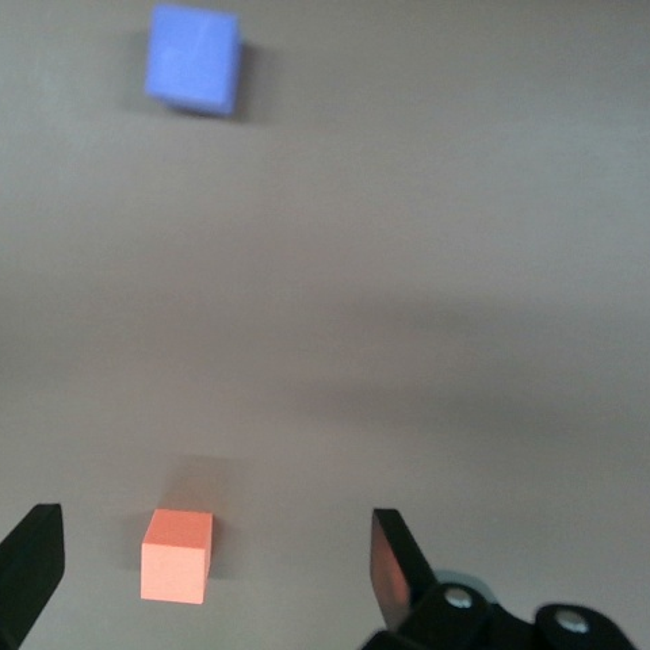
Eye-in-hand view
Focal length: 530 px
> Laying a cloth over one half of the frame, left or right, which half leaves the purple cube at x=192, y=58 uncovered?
right
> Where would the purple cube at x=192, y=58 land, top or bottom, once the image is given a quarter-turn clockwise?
top
